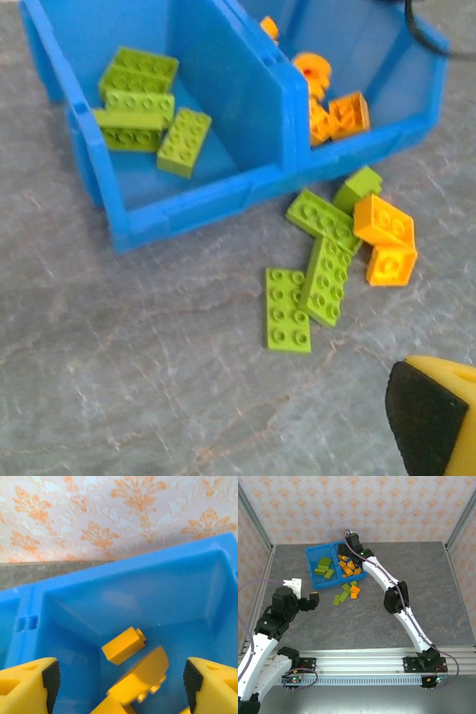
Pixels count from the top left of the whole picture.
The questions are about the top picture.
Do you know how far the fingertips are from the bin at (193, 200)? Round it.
9 inches
